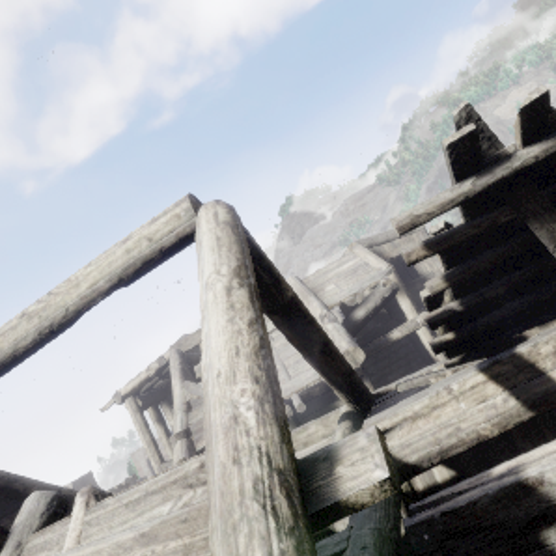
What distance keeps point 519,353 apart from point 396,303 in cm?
1228

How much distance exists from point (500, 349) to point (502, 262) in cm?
144

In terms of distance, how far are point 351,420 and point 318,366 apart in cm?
109

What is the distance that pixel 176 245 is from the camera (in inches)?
239

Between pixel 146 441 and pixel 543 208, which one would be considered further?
pixel 146 441

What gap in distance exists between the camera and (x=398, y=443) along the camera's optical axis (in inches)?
306

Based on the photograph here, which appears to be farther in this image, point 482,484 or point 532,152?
point 532,152

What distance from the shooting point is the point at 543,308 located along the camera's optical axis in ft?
30.8

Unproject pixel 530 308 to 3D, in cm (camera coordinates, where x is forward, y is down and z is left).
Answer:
(926, 48, -391)

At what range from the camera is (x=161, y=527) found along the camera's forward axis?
334cm

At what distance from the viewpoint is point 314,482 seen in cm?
308

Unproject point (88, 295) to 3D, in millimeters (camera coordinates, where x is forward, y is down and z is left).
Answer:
(6239, 191, 1981)

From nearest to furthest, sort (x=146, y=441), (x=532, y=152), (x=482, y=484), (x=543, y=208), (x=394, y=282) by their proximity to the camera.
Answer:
(x=482, y=484) < (x=532, y=152) < (x=543, y=208) < (x=394, y=282) < (x=146, y=441)

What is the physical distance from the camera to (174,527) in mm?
3288

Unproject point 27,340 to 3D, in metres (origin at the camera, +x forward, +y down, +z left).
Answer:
(6.42, 0.68, 2.70)

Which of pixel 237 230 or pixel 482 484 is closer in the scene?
pixel 482 484

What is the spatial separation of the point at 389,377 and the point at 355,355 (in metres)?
5.60

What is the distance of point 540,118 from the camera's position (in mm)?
6405

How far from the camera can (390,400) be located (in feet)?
31.3

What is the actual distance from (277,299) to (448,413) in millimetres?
2735

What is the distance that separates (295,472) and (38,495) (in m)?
2.31

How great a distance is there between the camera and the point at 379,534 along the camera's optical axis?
3982 millimetres

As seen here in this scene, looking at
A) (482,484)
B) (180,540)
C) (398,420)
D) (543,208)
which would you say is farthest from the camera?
(398,420)
